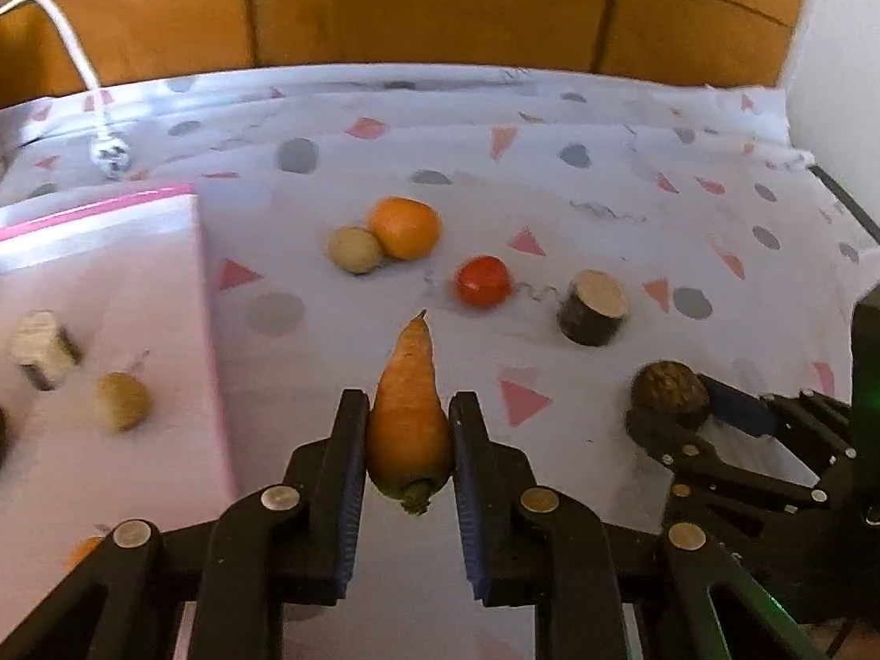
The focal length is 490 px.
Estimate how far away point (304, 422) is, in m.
0.200
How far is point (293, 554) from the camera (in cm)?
6.8
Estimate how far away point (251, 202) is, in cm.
30.9
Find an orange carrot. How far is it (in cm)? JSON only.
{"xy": [407, 415], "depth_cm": 10.8}
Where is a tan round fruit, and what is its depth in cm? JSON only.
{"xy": [120, 400], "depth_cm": 17.3}
